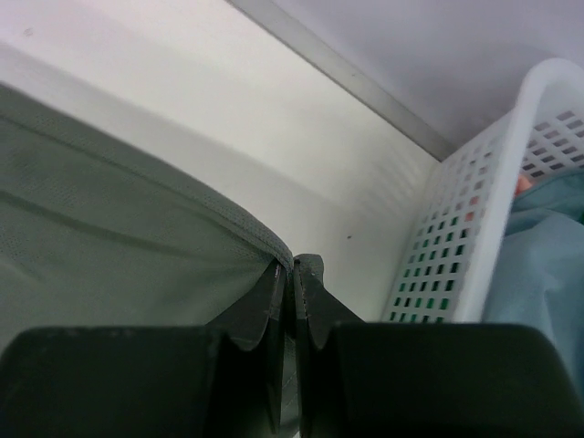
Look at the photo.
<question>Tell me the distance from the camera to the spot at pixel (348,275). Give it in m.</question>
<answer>About 0.261 m.</answer>
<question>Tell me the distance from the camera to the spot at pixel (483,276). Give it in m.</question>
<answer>About 0.168 m.</answer>
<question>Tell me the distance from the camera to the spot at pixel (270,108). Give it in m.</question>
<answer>About 0.249 m.</answer>
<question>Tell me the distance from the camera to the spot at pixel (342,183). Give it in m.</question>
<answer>About 0.267 m.</answer>
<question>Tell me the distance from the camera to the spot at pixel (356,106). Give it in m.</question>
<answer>About 0.279 m.</answer>
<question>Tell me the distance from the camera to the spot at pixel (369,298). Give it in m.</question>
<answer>About 0.266 m.</answer>
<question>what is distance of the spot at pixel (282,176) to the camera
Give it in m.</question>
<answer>About 0.248 m.</answer>
